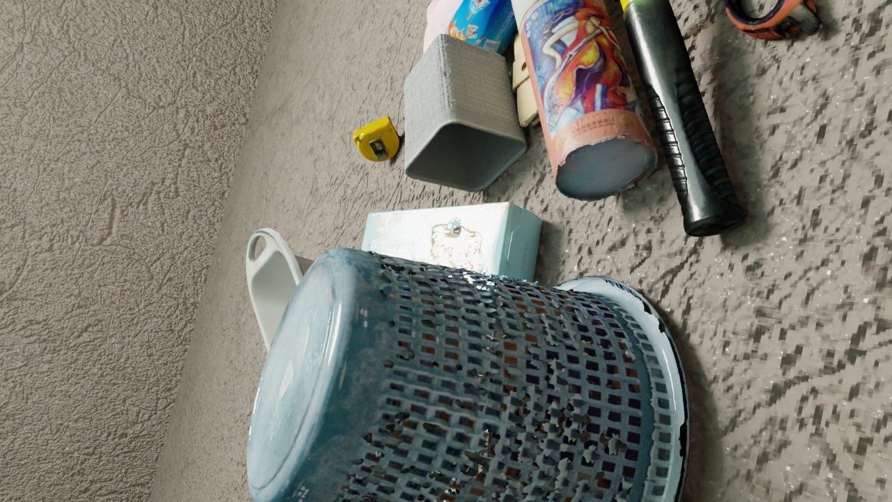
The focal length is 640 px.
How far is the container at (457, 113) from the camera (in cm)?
61.0
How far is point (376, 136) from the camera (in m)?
0.858
